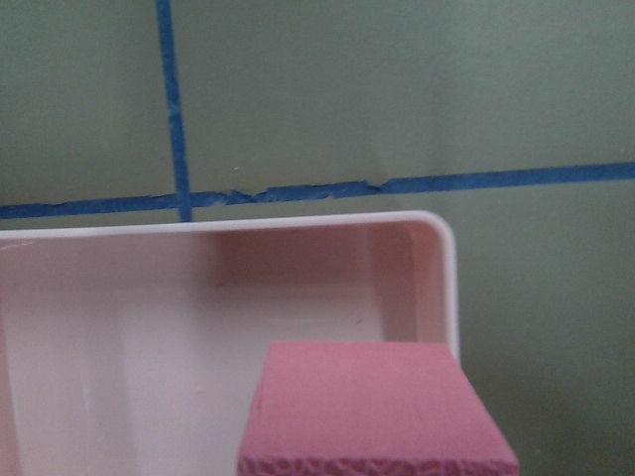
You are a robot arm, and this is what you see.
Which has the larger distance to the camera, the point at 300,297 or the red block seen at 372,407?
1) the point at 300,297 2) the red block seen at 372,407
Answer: 1
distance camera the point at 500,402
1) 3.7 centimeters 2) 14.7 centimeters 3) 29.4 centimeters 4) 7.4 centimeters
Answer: 3
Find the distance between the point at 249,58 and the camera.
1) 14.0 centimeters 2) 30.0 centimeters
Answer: 2
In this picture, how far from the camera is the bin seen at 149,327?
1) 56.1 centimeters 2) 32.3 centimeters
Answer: 2
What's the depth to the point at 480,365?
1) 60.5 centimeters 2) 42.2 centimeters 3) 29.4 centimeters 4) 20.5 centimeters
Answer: 3
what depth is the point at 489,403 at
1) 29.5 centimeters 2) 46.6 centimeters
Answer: 1
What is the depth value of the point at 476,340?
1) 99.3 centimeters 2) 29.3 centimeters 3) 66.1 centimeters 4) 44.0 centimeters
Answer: 2
